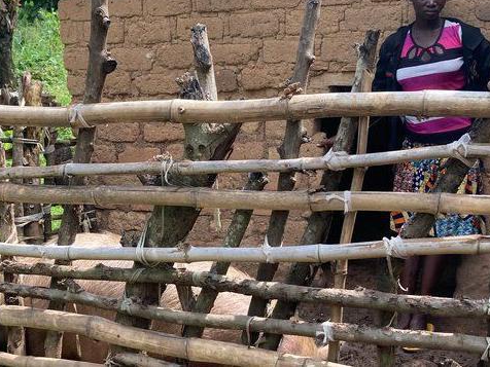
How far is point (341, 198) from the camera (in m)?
2.795
